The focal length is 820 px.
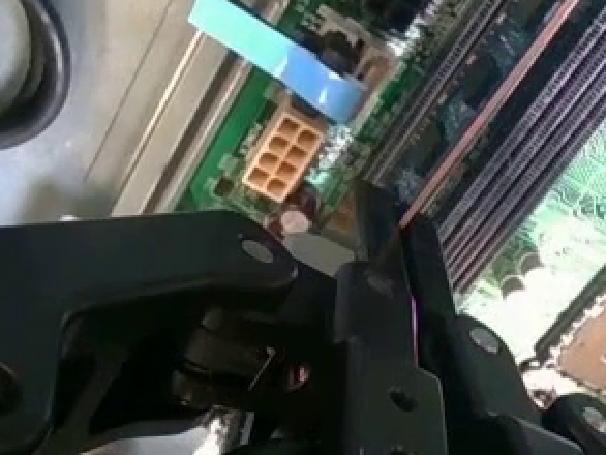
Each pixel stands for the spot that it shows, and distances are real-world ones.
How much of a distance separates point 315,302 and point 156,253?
0.026 meters

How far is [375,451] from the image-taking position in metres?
0.080

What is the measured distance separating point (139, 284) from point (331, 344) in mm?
27

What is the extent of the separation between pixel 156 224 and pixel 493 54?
8.6cm

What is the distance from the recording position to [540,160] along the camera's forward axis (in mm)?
172

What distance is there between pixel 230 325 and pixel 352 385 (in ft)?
0.076

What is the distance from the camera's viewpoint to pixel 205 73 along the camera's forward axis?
0.183 m

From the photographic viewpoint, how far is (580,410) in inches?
4.50

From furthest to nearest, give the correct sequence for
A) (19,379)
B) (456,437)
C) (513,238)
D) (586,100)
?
(513,238) → (586,100) → (456,437) → (19,379)

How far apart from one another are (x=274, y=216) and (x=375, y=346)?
0.254ft

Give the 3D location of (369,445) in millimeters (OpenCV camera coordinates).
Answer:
(7, 22, 81)

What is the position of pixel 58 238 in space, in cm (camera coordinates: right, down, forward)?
(-2.7, 0.1, 9.4)

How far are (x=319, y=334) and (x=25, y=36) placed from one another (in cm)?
11.3

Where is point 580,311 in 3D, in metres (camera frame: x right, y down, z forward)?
(0.068, 0.021, 0.196)

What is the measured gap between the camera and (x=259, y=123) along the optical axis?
6.93 inches

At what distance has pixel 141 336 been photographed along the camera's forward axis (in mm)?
99

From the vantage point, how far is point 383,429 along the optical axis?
0.084 m

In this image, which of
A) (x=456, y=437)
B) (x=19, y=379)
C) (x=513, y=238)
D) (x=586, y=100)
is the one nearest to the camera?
(x=19, y=379)

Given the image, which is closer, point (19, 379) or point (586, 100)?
point (19, 379)

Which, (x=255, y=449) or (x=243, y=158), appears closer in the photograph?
(x=255, y=449)

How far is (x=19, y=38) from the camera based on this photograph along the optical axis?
186 mm

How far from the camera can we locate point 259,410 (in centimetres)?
10.9
